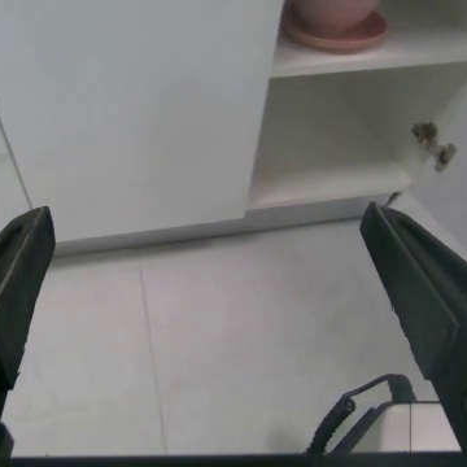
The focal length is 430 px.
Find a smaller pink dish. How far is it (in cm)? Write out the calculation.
Location: (363, 36)
Edge pixels: (287, 31), (384, 32)
Span in the image = √((384 - 287)² + (32 - 31)²) = 97 px
Real span ≈ 15.2 cm
Distance from the camera = focal length × real span / span in the image = 430 × 15.2 / 97 = 67.4 cm
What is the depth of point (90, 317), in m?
0.833
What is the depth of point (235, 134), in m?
0.698
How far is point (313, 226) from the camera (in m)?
0.995
